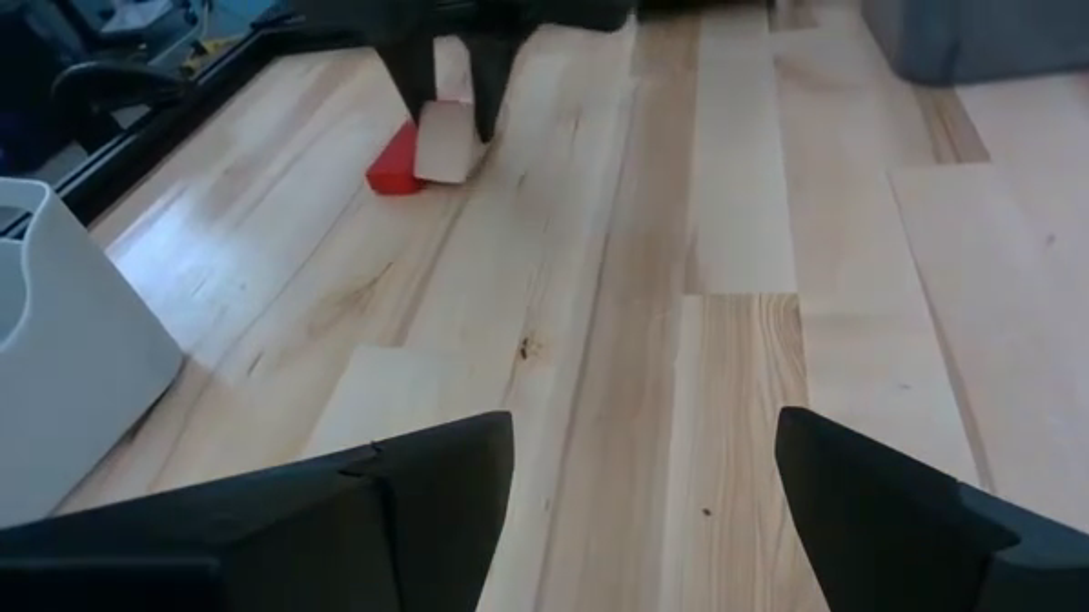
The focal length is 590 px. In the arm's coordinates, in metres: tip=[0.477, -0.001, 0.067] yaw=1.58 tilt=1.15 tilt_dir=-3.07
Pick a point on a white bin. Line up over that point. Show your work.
White bin: pixel (91, 354)
Where the gripper would land: (667, 592)
Error right in the picture ≈ -0.195 m
Error up in the picture ≈ 0.080 m
Picture right, in the arm's axes = (cos(yaw), sin(yaw)) = (cos(1.58), sin(1.58)) = (-0.009, 1.000)
Picture up, in the arm's axes = (-sin(yaw), cos(yaw)) = (-1.000, -0.009)
Move = error right * picture right + error up * picture up = -0.195 * (-0.009, 1.000) + 0.080 * (-1.000, -0.009) = (-0.078, -0.196) m
New position = tip + move = (0.477, -0.001) + (-0.078, -0.196) = (0.399, -0.197) m
Distance to move = sqrt((-0.078)^2 + (-0.196)^2) = 0.211 m
Already lined up (within 0.02 m)? 0.211 >= 0.02, so no
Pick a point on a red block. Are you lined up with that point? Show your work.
Red block: pixel (390, 175)
Where the gripper would land: (667, 592)
Error right in the picture ≈ -0.124 m
Error up in the picture ≈ 0.217 m
Picture right, in the arm's axes = (cos(yaw), sin(yaw)) = (cos(1.58), sin(1.58)) = (-0.009, 1.000)
Picture up, in the arm's axes = (-sin(yaw), cos(yaw)) = (-1.000, -0.009)
Move = error right * picture right + error up * picture up = -0.124 * (-0.009, 1.000) + 0.217 * (-1.000, -0.009) = (-0.216, -0.126) m
New position = tip + move = (0.477, -0.001) + (-0.216, -0.126) = (0.261, -0.127) m
Distance to move = sqrt((-0.216)^2 + (-0.126)^2) = 0.250 m
Lined up (within 0.02 m)? 0.250 >= 0.02, so no
